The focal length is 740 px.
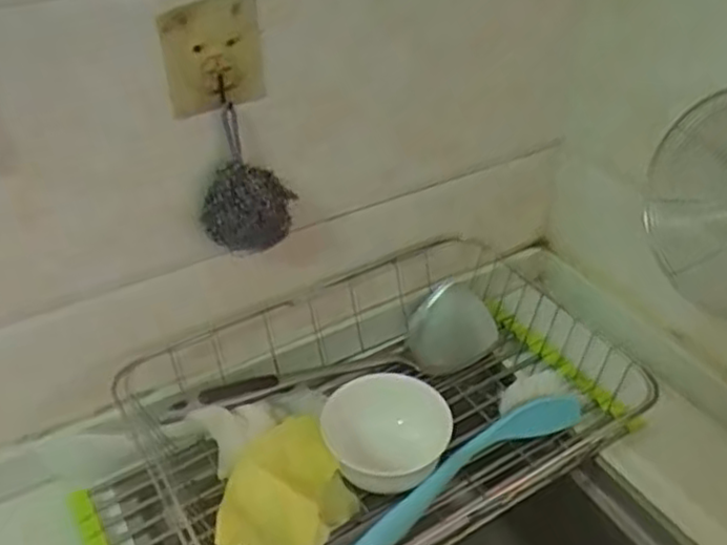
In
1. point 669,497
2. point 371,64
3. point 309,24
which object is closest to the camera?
point 309,24

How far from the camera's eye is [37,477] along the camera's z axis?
2.091 ft

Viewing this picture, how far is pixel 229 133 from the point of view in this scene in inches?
22.83

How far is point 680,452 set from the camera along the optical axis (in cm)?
70.0

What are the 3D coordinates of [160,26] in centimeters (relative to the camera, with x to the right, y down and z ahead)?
(-13.7, -16.6, 49.4)

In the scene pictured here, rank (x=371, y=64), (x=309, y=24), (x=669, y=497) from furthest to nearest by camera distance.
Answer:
(x=669, y=497)
(x=371, y=64)
(x=309, y=24)

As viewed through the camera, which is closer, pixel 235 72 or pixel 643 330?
pixel 235 72

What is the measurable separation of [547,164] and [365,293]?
23.4 cm

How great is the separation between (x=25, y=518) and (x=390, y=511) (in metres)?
0.306

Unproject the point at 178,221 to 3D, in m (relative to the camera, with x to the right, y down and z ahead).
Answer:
(-0.150, -0.042, 0.597)

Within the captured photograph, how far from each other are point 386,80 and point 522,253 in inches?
11.92

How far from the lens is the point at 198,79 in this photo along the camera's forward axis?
536mm

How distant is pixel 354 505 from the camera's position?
2.034 ft

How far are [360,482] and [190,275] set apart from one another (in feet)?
0.737

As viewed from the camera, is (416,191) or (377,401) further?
(416,191)

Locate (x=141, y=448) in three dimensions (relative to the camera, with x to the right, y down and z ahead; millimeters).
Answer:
(-190, 151, 639)

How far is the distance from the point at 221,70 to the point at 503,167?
0.323 meters

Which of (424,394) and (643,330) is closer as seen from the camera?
(424,394)

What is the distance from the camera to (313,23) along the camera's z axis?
551 millimetres

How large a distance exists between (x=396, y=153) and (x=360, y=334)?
19.4 centimetres

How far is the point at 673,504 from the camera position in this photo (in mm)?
689

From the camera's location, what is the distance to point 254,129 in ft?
1.928

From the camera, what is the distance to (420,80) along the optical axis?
2.177 feet
